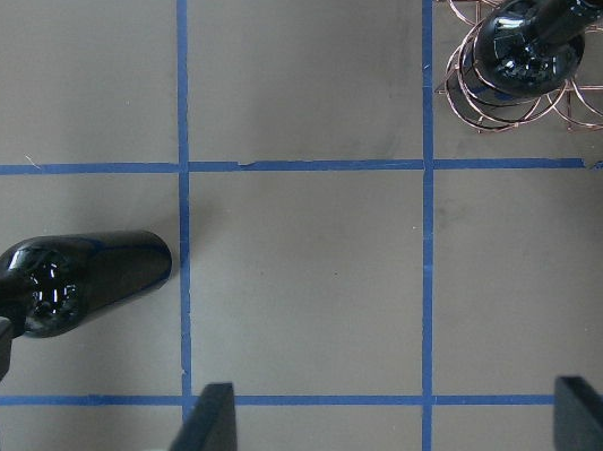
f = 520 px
claw tip to the black wine bottle at (49, 282) distance	29.0 cm
